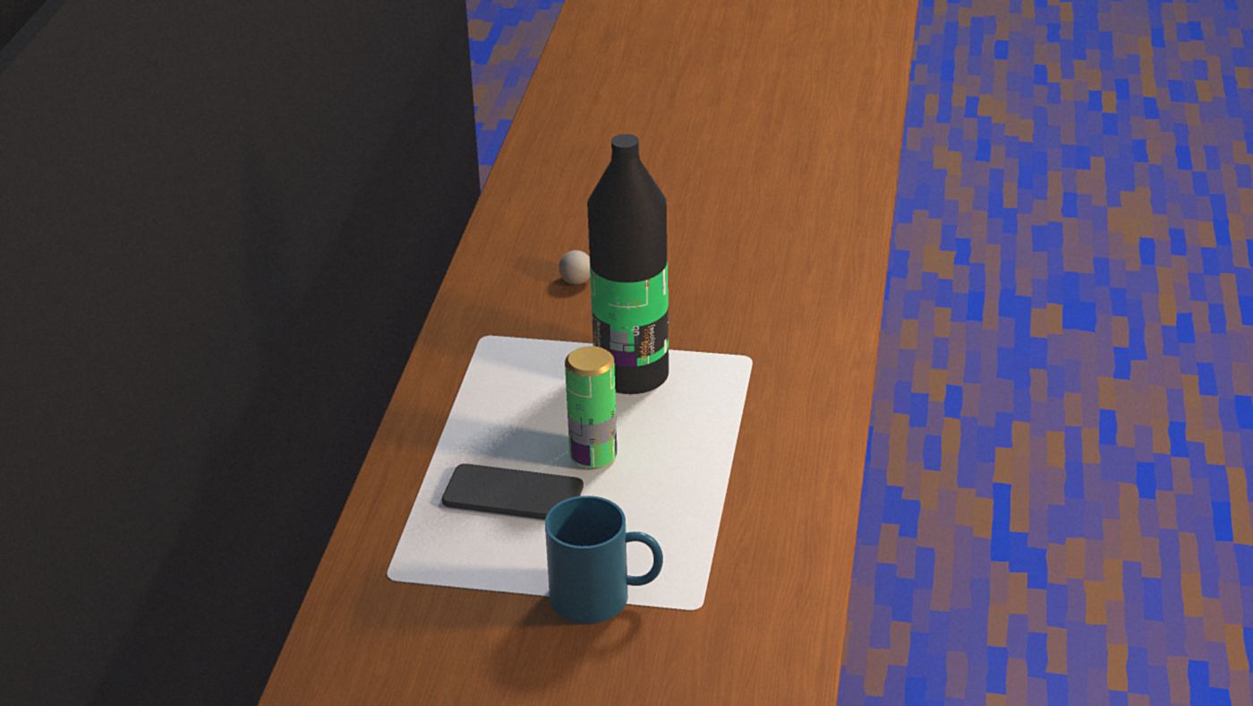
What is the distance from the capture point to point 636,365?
2.31 m

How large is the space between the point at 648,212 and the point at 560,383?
0.860 ft

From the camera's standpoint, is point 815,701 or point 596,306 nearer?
point 815,701

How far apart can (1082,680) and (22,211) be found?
1.80 metres

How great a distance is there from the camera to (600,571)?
198.8cm

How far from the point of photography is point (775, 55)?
3.02 m

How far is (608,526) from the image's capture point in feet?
6.70

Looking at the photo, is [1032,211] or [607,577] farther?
[1032,211]

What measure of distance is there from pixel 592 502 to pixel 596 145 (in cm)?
89.2

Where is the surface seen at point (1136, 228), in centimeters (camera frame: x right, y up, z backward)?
(101.8, 24.9, -402.7)

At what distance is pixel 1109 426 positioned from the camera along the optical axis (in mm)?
3509

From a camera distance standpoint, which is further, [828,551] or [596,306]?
[596,306]

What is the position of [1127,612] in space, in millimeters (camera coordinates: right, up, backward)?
(777, -402, -3128)

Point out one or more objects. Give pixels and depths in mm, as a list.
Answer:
- phone (508, 490): 2186 mm
- ball (575, 267): 2498 mm

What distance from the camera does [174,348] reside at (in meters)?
2.26

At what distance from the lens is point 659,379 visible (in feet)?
7.68

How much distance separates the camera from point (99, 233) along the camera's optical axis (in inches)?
80.19

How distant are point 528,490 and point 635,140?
0.40m
